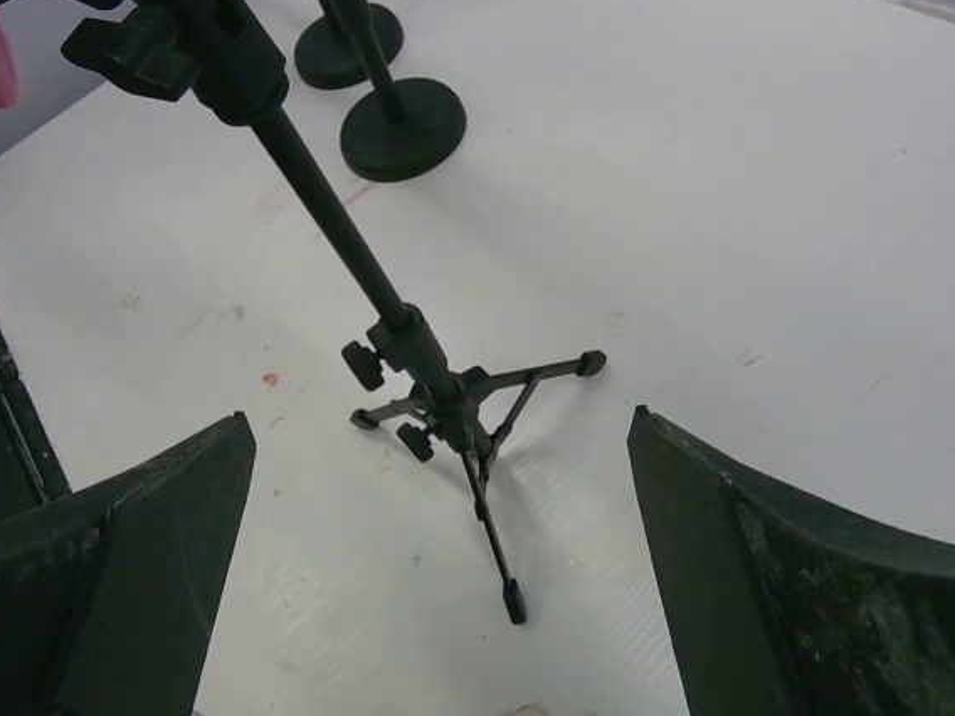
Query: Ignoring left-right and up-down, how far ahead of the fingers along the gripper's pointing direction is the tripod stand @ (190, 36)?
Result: 6.1 centimetres
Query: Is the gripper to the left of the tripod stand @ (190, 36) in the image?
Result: no
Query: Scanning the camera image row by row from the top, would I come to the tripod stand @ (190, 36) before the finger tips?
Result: yes
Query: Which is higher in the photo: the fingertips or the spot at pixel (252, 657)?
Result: the fingertips
